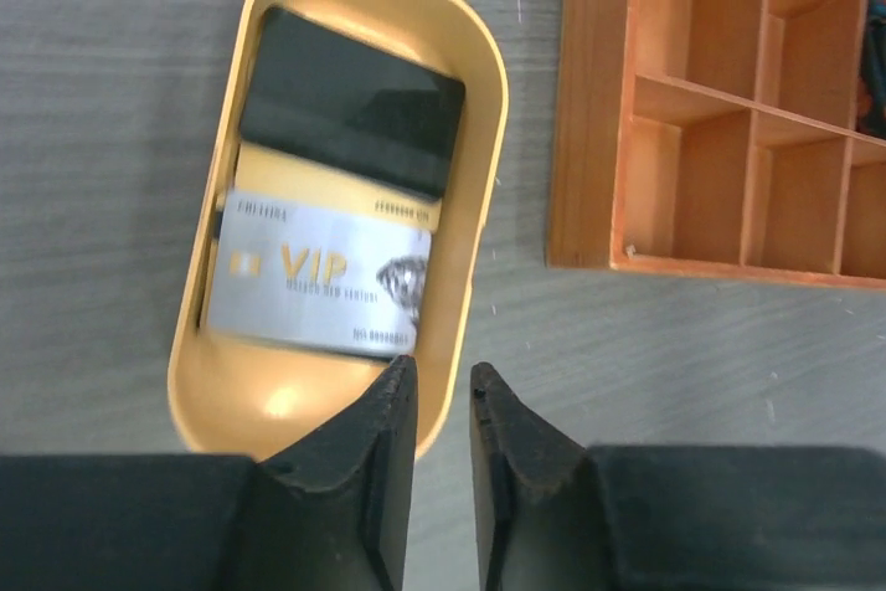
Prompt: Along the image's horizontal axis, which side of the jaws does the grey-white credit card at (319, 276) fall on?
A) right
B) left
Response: B

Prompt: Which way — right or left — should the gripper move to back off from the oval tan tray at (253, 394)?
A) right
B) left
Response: A

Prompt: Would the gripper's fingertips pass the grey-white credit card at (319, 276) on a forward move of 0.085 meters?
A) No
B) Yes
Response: B

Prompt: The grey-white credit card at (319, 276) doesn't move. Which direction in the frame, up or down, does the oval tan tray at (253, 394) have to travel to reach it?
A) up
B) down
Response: A

